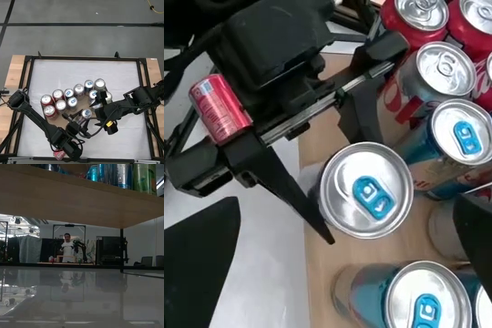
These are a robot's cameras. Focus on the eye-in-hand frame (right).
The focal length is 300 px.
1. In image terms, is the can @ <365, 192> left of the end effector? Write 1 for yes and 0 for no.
0
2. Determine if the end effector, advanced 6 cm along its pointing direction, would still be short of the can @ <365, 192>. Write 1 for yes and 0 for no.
0
